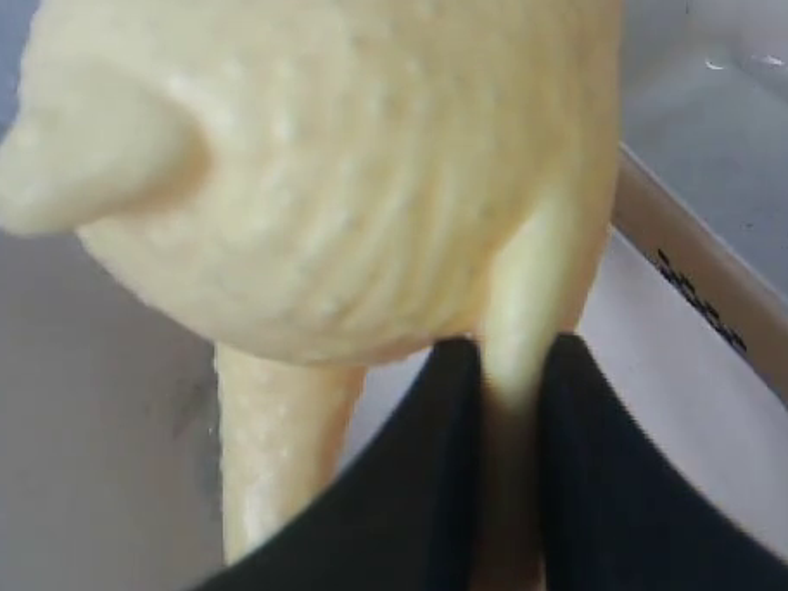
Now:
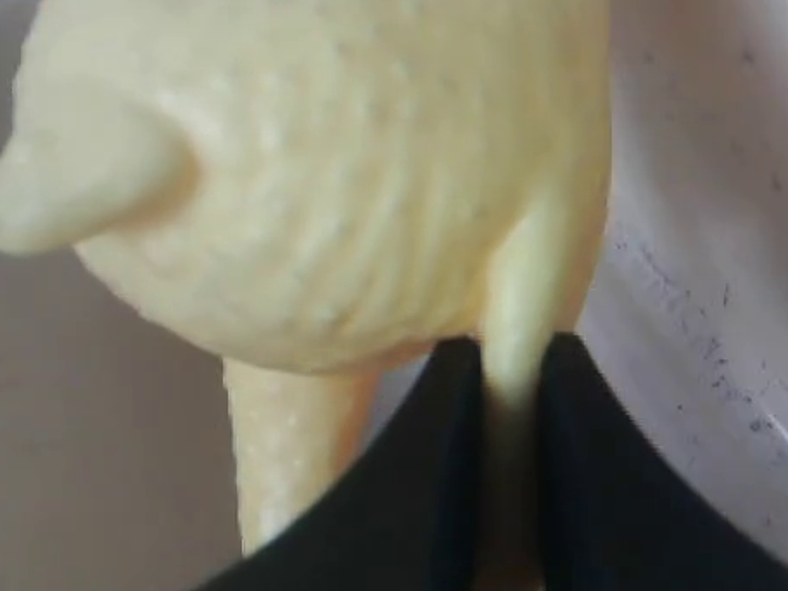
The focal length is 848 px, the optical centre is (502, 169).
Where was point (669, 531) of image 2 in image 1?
on the gripper
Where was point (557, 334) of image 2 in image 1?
on the gripper
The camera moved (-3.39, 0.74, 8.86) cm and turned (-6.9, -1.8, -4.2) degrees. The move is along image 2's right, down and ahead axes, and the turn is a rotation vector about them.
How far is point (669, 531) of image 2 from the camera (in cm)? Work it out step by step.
Same point in image 1: it moves with the camera, so can't triangulate
Depth by eye ≈ 7.1 cm
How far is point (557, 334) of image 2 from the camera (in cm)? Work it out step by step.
Same point in image 1: it moves with the camera, so can't triangulate
Depth by eye ≈ 11.1 cm
